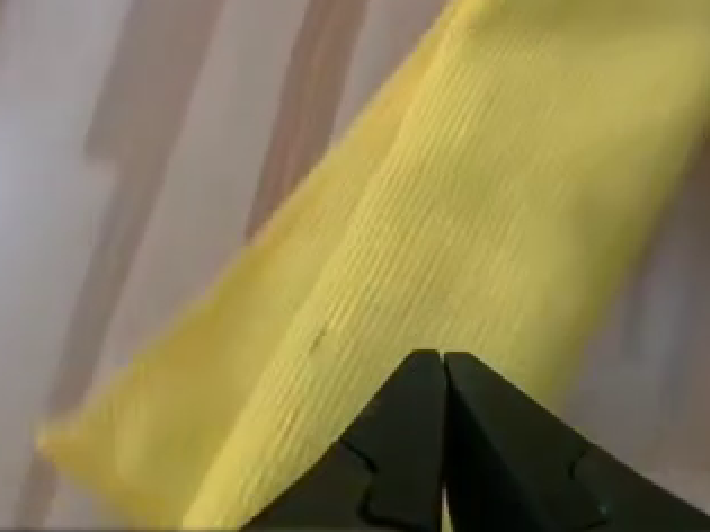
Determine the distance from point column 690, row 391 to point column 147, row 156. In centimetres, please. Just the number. 13.7
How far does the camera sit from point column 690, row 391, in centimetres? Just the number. 14.7
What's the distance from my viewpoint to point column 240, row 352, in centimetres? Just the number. 16.2
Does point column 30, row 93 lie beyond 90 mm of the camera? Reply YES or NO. YES
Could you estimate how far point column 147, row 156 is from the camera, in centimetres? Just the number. 18.3
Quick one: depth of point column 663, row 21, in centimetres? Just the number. 15.4
